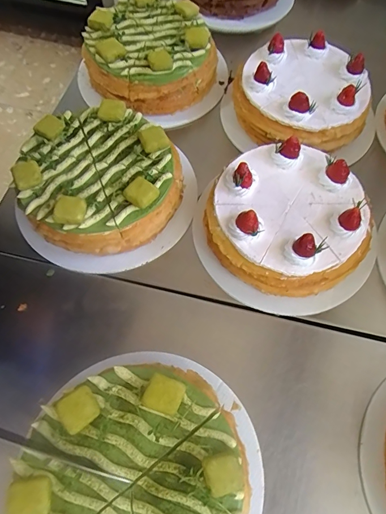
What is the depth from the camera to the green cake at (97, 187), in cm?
41.9
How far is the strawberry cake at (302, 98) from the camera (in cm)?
48.3
